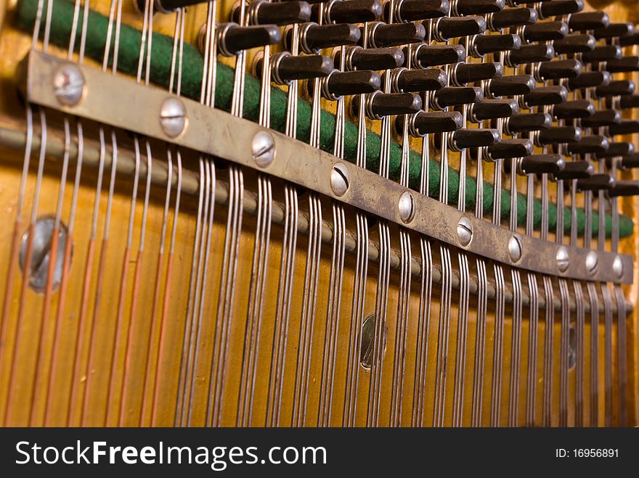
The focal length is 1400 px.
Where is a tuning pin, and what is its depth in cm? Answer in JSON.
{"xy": [297, 67], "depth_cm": 55.4}
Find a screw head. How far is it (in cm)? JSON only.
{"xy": [44, 253], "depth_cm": 48.3}
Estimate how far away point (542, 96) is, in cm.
69.5
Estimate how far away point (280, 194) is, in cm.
56.8
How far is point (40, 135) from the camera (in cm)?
46.9
